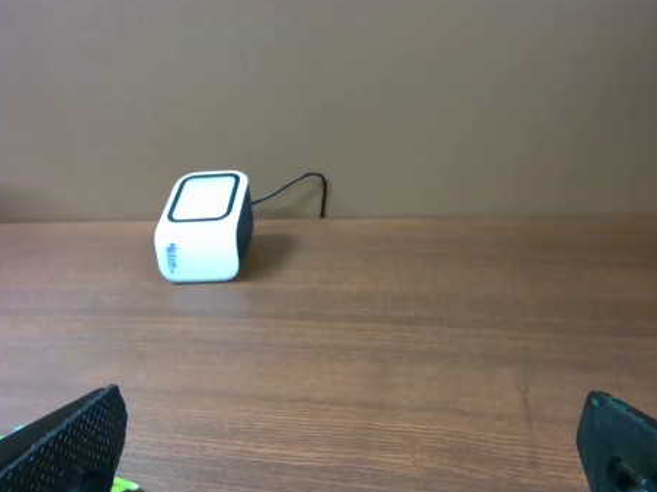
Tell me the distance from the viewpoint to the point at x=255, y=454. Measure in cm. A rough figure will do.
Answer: The range from the camera to the point at x=255, y=454 is 31 centimetres.
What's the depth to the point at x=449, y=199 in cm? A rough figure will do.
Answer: By my estimate, the point at x=449, y=199 is 60 centimetres from the camera.
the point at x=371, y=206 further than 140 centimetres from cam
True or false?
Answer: False.
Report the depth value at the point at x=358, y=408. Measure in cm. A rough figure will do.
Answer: Seen from the camera, the point at x=358, y=408 lies at a depth of 33 centimetres.
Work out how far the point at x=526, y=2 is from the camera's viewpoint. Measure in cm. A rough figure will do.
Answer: From where the picture was taken, the point at x=526, y=2 is about 48 centimetres away.
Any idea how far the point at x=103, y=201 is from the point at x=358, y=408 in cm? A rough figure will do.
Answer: Straight-line distance, the point at x=103, y=201 to the point at x=358, y=408: 53 centimetres.
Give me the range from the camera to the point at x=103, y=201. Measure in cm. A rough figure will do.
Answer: The estimated depth of the point at x=103, y=201 from the camera is 69 centimetres.
